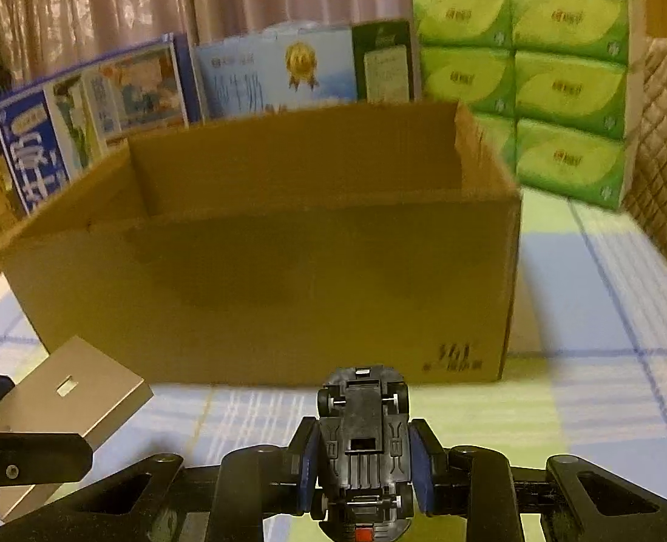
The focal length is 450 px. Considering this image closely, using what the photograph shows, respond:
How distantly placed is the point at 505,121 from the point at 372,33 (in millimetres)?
181

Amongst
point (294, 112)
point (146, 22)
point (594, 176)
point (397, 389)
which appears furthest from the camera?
point (146, 22)

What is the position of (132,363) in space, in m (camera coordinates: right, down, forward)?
(-0.141, 0.061, 0.291)

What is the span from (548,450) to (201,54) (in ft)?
1.981

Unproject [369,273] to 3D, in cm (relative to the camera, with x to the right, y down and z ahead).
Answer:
(1.8, 0.1, 23.0)

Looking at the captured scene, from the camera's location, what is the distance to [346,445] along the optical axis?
12.1 centimetres

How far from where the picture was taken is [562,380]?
0.850 feet

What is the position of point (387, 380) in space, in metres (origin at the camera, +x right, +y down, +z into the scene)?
(0.017, 0.036, 0.144)

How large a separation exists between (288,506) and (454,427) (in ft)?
0.591

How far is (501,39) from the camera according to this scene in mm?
433

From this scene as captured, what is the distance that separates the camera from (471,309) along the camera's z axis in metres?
0.236

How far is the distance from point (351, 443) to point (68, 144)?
0.569 meters

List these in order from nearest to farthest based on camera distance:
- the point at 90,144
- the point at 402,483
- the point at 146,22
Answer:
1. the point at 402,483
2. the point at 90,144
3. the point at 146,22

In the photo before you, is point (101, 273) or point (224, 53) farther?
point (224, 53)

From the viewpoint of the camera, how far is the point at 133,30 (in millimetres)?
1361

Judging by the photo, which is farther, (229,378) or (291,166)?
(291,166)

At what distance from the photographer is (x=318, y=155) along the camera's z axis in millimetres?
413

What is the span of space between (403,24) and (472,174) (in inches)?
11.37

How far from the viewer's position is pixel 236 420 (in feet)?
0.888

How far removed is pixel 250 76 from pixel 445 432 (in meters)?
0.472

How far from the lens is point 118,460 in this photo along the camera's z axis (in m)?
0.249

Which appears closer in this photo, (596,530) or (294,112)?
(596,530)

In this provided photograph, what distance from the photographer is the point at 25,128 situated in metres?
0.481
